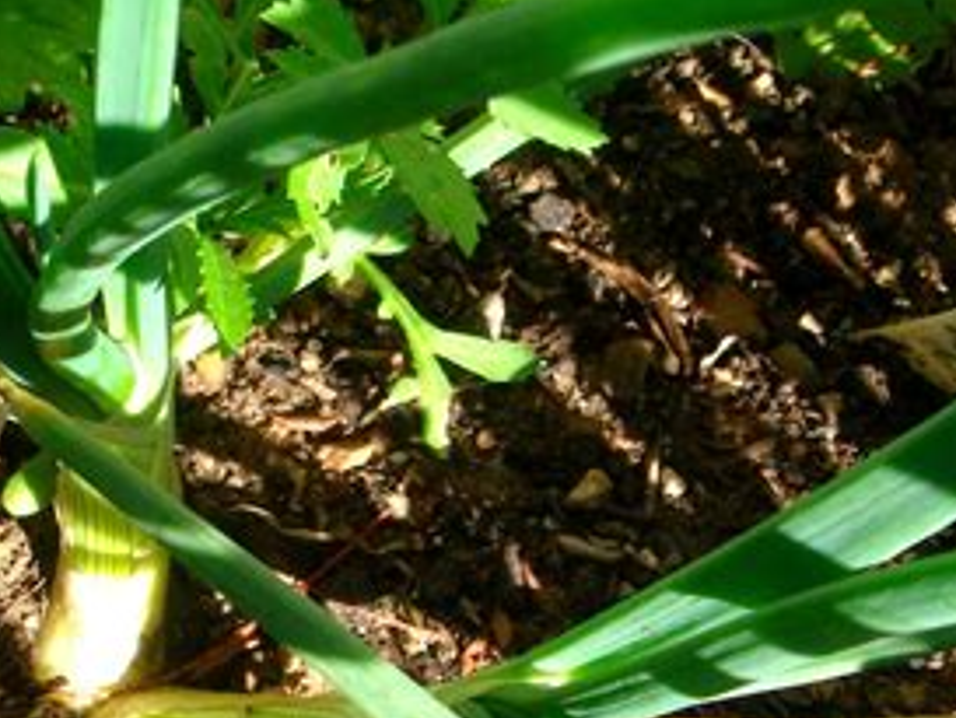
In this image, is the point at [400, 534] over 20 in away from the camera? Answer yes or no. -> Yes
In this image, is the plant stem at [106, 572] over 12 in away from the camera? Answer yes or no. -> Yes
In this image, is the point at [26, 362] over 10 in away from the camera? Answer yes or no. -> Yes
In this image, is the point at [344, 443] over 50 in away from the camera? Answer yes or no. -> No
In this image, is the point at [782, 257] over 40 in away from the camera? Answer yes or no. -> No
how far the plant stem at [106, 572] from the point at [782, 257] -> Looks like 7.0 in.
